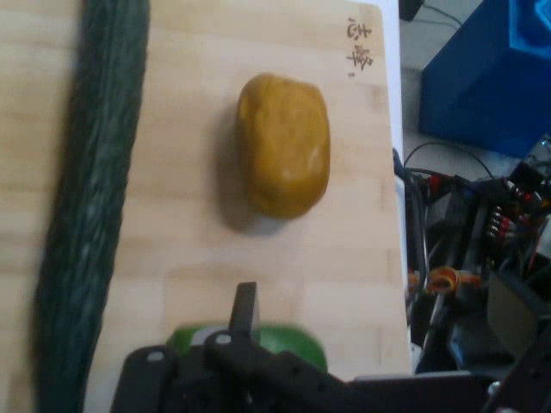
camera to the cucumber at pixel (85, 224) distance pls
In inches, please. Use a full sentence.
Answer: Measured from the camera, the cucumber at pixel (85, 224) is 10.9 inches away.
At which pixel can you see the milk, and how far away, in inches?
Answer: No milk in view, so I can't say.
